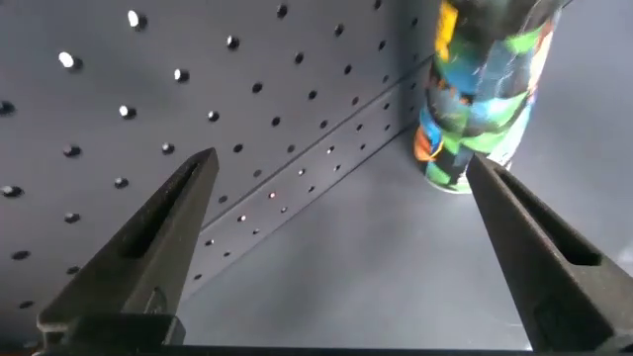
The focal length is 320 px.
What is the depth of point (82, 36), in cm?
10.0
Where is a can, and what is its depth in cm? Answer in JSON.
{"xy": [493, 35], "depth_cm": 13.8}
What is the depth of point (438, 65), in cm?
16.9
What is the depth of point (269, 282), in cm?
21.7
